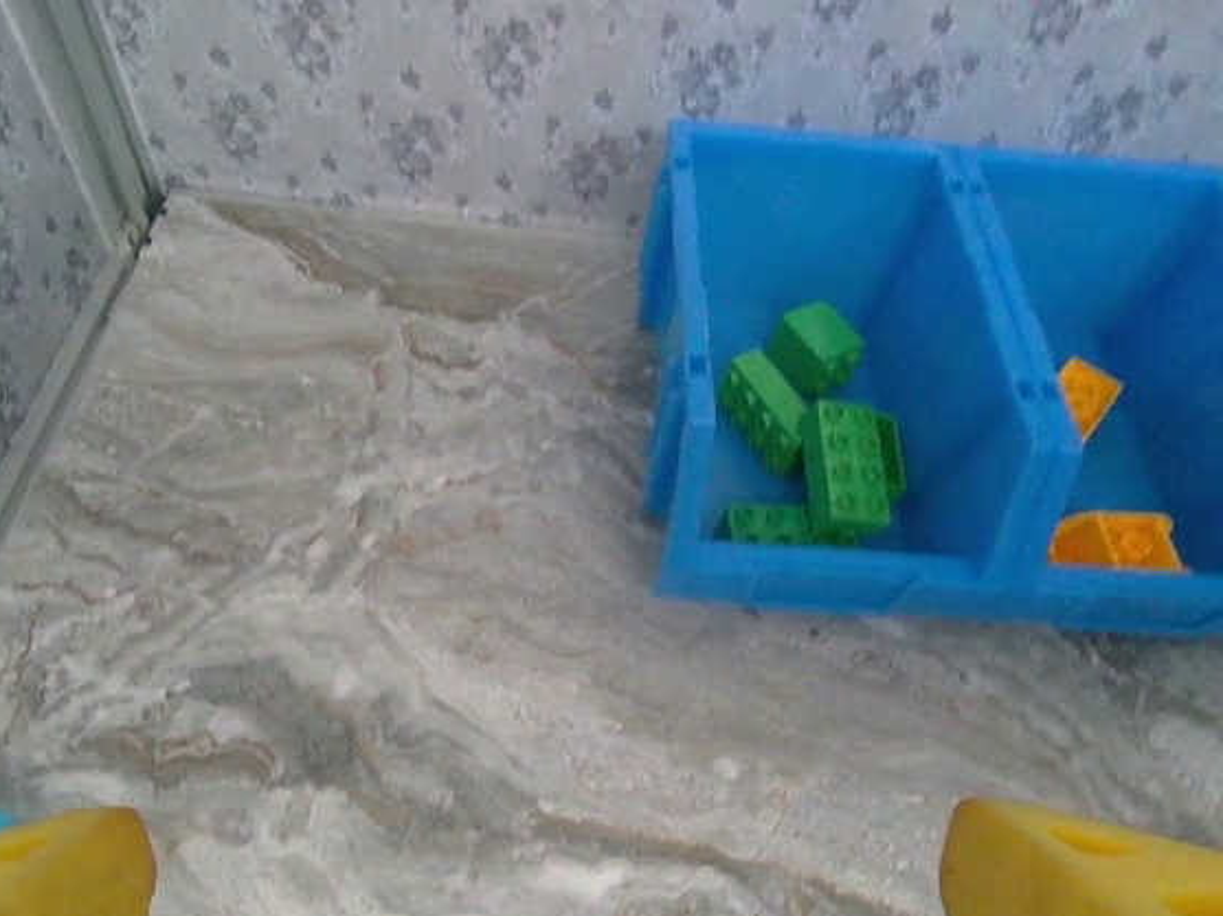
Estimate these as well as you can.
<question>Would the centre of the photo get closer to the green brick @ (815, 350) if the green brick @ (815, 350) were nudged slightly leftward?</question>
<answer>yes</answer>
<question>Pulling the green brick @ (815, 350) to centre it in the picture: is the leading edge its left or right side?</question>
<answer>left</answer>
